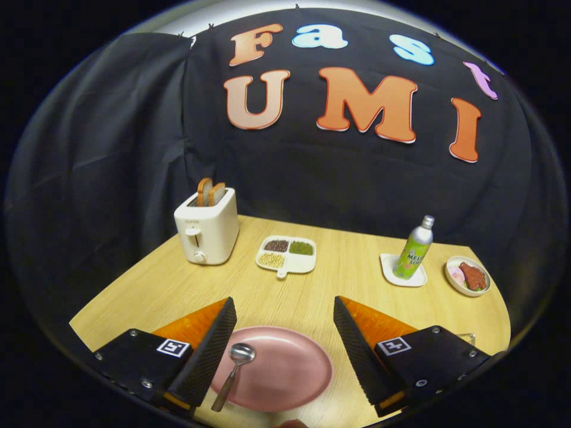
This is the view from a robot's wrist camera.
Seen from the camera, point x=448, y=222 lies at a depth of 56cm.
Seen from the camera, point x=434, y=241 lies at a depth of 61cm.
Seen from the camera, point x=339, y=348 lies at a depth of 26cm.
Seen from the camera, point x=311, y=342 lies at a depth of 25cm.
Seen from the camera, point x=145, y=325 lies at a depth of 25cm.
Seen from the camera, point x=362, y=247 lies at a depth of 58cm.
